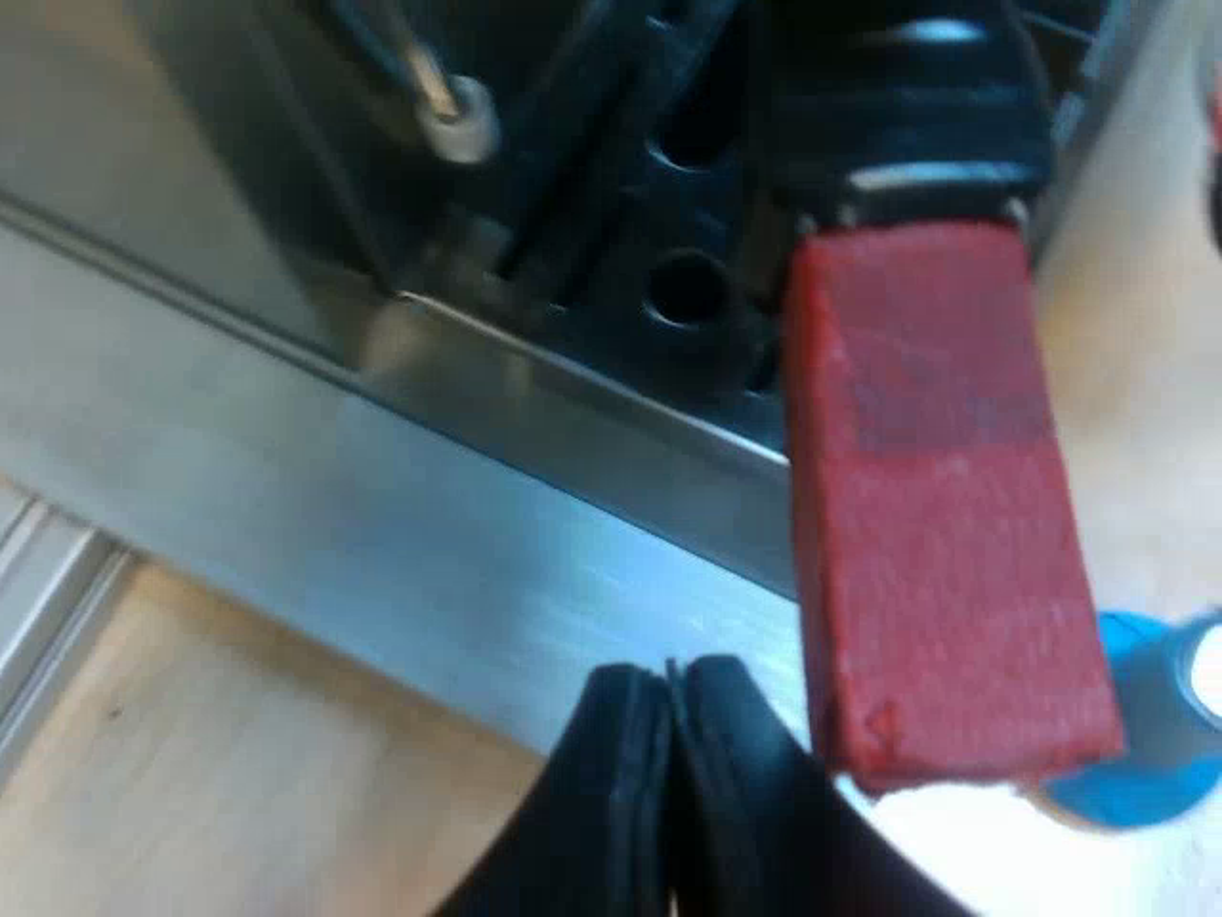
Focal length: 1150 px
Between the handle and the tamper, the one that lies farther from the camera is the tamper.
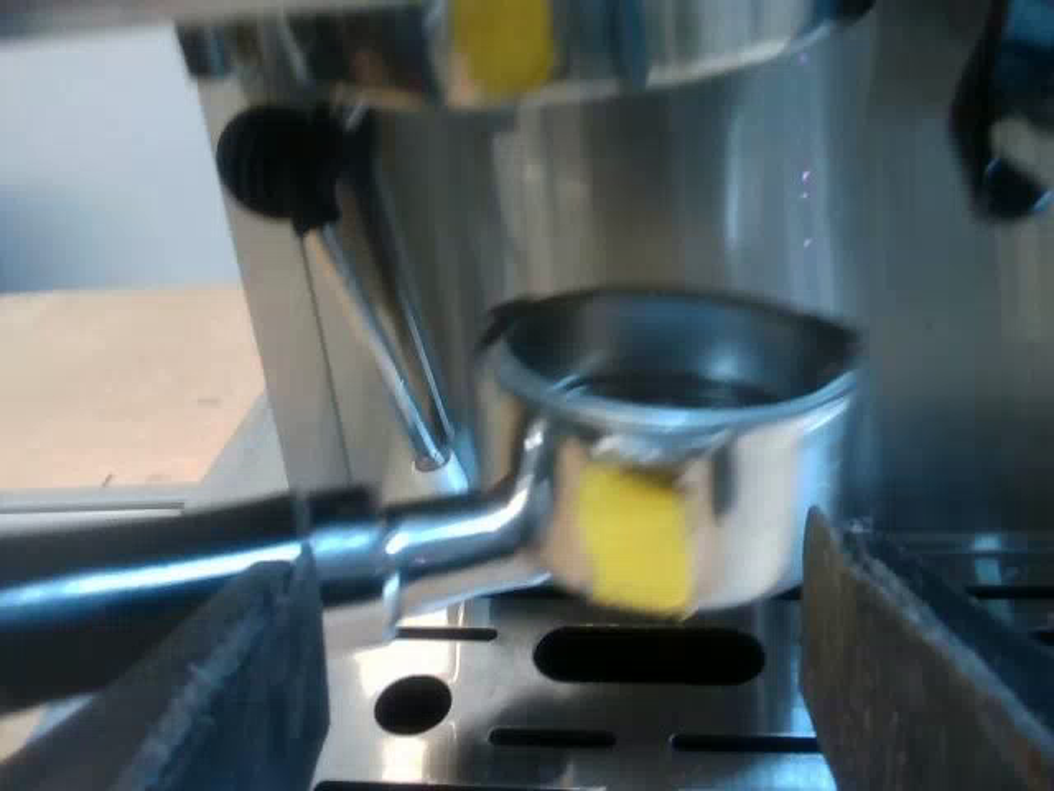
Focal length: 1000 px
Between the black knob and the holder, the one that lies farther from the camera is the black knob.
